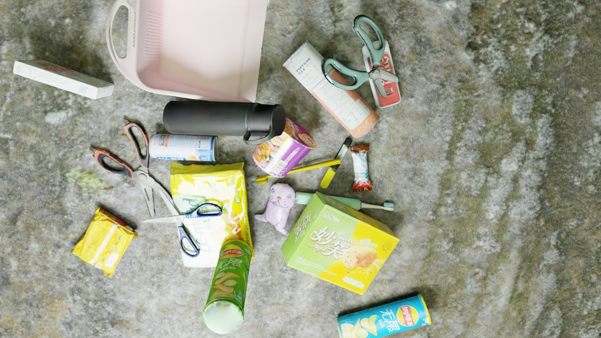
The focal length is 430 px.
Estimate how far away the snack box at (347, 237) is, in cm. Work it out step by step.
Opposite edges: (295, 224), (381, 267)
Real span parallel to the image plane ≈ 20.9 cm
Span in pixels = √((381 - 295)² + (267 - 224)²) = 96 px
Distance = focal length × real span / span in pixels = 430 × 20.9 / 96 = 93.6 cm
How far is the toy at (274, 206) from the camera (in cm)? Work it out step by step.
Opposite edges: (286, 183), (264, 222)
Real span parallel to the image plane ≈ 9.7 cm
Span in pixels = √((286 - 264)² + (222 - 183)²) = 45 px
Distance = focal length × real span / span in pixels = 430 × 9.7 / 45 = 92.7 cm
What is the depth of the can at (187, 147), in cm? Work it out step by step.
Opposite edges: (149, 146), (217, 149)
Real span parallel to the image plane ≈ 14.3 cm
Span in pixels = √((217 - 149)² + (149 - 146)²) = 68 px
Distance = focal length × real span / span in pixels = 430 × 14.3 / 68 = 90.4 cm
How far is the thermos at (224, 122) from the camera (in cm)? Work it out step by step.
Opposite edges: (163, 119), (285, 125)
Real span parallel to the image plane ≈ 23.6 cm
Span in pixels = √((285 - 163)² + (125 - 119)²) = 122 px
Distance = focal length × real span / span in pixels = 430 × 23.6 / 122 = 83.2 cm
